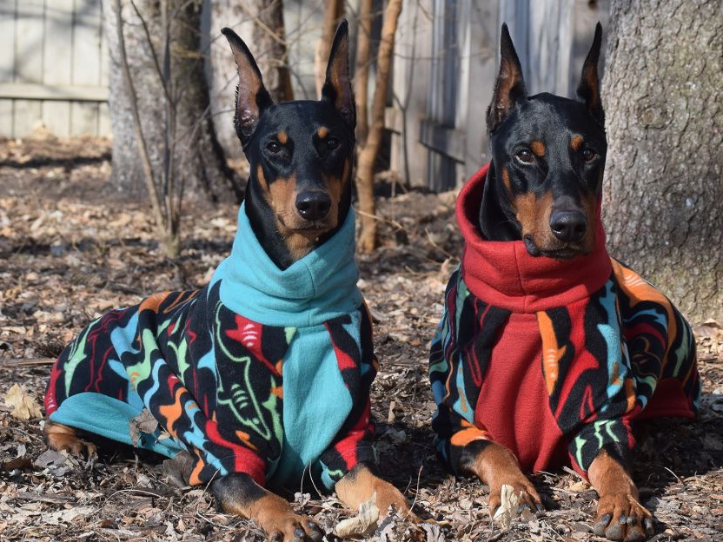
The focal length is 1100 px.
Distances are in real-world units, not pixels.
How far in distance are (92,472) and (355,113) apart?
1.54 m

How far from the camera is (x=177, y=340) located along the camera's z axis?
3.79 metres

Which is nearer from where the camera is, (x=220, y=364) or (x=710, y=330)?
(x=220, y=364)

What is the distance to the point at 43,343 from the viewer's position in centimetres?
534

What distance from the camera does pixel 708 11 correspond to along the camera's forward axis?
16.1 ft

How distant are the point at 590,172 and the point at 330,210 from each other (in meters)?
0.85

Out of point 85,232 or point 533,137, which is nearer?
point 533,137

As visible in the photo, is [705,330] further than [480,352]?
Yes

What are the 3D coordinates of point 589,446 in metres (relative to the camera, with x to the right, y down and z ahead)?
(0.75, 0.58, 3.61)

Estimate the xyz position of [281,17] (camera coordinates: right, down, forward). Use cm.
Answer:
(-61, -193, 842)

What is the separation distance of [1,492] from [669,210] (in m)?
3.13

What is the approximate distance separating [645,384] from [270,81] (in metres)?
6.46

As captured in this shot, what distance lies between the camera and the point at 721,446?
13.5ft

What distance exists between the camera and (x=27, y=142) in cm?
1265

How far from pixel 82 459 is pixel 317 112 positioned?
1499 mm

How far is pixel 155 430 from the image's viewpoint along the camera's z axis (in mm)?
3877

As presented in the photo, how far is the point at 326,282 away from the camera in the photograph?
347cm

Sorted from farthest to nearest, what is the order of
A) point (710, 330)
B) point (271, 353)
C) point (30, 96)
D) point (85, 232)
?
point (30, 96), point (85, 232), point (710, 330), point (271, 353)

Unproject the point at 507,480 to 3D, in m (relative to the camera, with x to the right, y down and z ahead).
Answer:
(0.46, 0.67, 3.51)

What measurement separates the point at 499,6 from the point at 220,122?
3.98 meters

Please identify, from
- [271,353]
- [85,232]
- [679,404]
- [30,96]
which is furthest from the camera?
[30,96]

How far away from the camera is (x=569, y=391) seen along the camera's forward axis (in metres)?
3.61

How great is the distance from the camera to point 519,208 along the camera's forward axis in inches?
139
